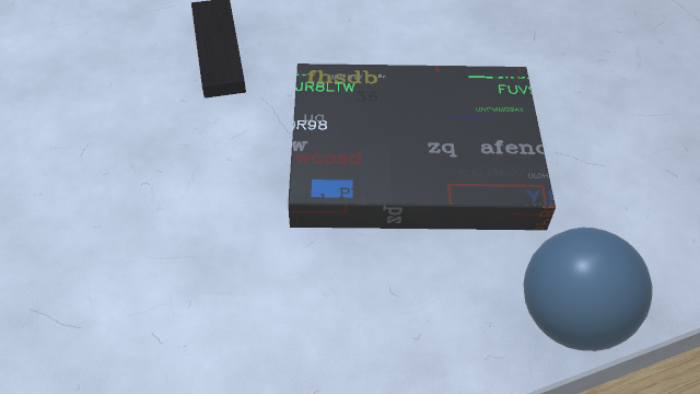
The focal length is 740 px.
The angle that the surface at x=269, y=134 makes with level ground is 0 deg.
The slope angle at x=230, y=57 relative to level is 0 deg.
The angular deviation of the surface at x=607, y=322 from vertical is 28 deg.
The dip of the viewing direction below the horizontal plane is 52 deg.
